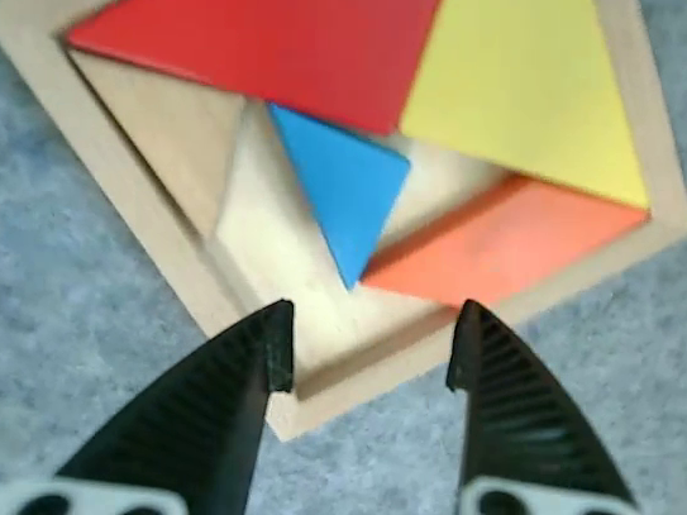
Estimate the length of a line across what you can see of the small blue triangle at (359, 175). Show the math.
Actual size ≈ 2.4 cm
Endpoints: (307, 198), (405, 156)
Size in the image = √((405 − 307)² + (198 − 156)²) = 107 px
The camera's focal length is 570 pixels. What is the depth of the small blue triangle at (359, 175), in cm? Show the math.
Depth = focal length × actual size / size in the image = 570 × 2.4 / 107 = 12.8 cm
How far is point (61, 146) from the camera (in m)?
0.124
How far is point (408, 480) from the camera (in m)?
0.172
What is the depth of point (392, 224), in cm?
14.0
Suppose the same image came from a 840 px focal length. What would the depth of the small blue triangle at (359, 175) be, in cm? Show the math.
Depth = focal length × actual size / size in the image = 840 × 2.4 / 107 = 18.8 cm
